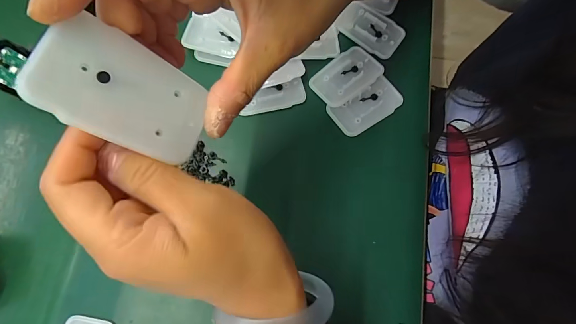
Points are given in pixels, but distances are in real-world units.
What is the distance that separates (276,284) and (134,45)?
124 millimetres

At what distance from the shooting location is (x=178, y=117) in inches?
5.83

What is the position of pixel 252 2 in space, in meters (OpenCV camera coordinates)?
(-0.015, -0.068, 0.136)

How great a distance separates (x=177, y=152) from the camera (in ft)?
0.480

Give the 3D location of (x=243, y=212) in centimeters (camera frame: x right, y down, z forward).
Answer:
(-2.1, 2.3, 14.7)

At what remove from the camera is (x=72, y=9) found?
4.60 inches

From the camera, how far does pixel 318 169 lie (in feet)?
1.075

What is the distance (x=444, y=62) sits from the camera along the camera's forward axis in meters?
1.200

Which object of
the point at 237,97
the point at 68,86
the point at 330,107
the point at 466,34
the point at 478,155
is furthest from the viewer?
the point at 466,34

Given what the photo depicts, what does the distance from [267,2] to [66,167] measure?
0.105 m

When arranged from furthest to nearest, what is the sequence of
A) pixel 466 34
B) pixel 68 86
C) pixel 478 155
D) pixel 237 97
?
1. pixel 466 34
2. pixel 478 155
3. pixel 237 97
4. pixel 68 86

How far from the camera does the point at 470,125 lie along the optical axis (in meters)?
0.241

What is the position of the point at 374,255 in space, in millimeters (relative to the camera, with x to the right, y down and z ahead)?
(83, 89, 306)

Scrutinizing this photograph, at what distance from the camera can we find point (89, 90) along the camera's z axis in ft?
0.414

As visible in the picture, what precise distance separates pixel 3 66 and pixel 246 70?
0.288 metres

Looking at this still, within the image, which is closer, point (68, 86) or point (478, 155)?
point (68, 86)

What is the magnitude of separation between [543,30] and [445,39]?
116.9 centimetres

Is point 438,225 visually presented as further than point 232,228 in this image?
Yes

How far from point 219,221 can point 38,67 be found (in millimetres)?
87

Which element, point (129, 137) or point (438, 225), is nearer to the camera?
point (129, 137)

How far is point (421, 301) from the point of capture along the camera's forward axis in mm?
277

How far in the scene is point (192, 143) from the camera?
15.0 cm
